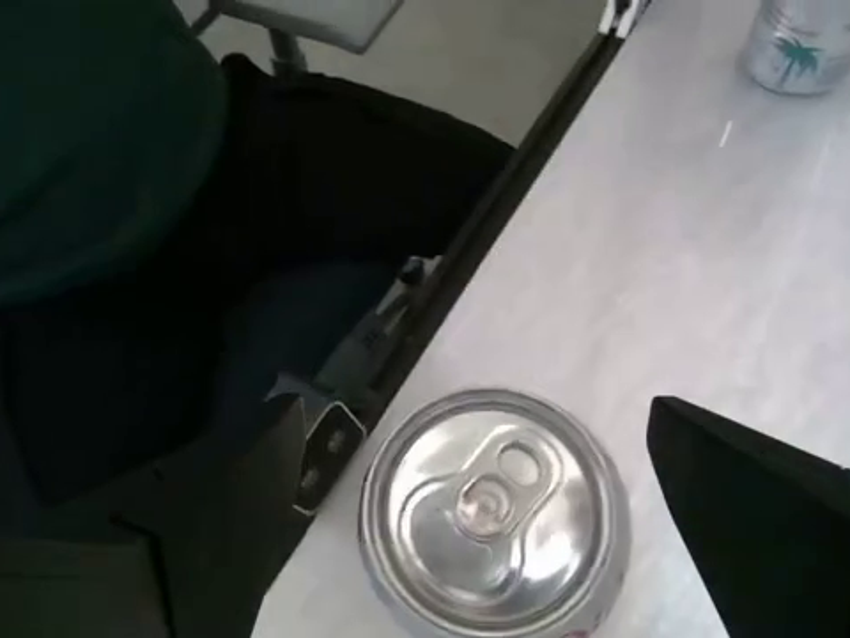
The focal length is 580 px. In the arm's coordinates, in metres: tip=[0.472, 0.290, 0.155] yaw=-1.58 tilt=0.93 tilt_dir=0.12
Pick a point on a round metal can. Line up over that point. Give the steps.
Round metal can: at (496, 537)
Where the gripper would land: (509, 549)
Offset right in the image: about -0.005 m
Offset up in the image: about 0.005 m
Image right, in the arm's axes = (cos(yaw), sin(yaw)) = (cos(-1.58), sin(-1.58)) = (-0.009, -1.000)
Image up, in the arm's axes = (-sin(yaw), cos(yaw)) = (1.000, -0.009)
Move = offset right * image right + offset up * image up = -0.005 * (-0.009, -1.000) + 0.005 * (1.000, -0.009) = (0.005, 0.005) m
Target = tip + move = (0.472, 0.290) + (0.005, 0.005) = (0.477, 0.295) m
Distance to move = sqrt(0.005^2 + 0.005^2) = 0.007 m
Lined up already (within 0.02 m)? 0.007 < 0.02, so yes
